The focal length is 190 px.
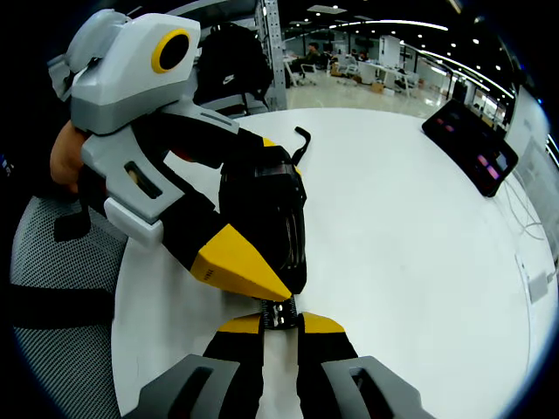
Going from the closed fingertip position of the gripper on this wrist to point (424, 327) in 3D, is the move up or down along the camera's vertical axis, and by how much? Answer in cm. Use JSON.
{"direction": "down", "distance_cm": 2.7}

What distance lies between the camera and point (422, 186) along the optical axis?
0.194 m

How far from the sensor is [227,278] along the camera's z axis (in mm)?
75

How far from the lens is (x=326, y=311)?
0.127 metres

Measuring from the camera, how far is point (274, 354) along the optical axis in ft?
0.363

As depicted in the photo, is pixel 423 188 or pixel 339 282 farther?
pixel 423 188

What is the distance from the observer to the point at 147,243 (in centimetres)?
6.3

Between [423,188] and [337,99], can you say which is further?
[337,99]

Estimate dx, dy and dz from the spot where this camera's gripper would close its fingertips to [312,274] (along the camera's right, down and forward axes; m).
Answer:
(0.022, -0.019, 0.022)

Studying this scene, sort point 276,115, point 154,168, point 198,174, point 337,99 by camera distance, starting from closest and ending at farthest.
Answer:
point 154,168 → point 198,174 → point 276,115 → point 337,99

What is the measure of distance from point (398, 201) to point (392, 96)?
3820 mm

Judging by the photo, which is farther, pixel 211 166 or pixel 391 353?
pixel 211 166

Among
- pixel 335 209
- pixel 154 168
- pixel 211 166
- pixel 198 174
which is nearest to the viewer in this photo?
pixel 154 168

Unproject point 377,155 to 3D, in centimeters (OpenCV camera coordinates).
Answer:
(14.4, -10.0, 23.5)

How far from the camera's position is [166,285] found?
151 mm

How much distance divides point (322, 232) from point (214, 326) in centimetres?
12.7

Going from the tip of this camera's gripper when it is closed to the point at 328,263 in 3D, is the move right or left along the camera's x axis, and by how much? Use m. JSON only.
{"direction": "right", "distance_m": 0.036}

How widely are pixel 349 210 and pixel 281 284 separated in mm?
126

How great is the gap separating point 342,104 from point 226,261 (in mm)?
2671

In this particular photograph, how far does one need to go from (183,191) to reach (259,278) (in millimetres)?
53

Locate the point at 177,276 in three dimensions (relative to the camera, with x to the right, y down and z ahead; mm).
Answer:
(-101, 52, 156)

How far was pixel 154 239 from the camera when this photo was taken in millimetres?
63

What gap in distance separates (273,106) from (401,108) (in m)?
2.609

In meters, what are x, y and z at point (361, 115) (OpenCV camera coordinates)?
(0.179, -0.239, 0.335)

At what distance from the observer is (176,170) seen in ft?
0.894

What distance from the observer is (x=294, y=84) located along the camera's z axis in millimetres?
2663

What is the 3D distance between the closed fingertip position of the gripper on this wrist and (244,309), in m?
0.036
